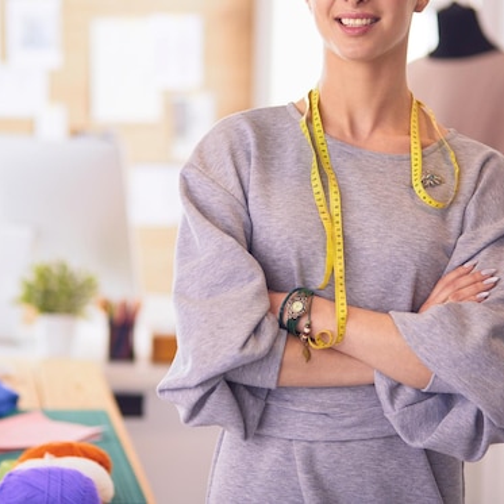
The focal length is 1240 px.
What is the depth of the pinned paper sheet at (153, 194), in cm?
545.7
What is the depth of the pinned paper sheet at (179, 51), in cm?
546.1
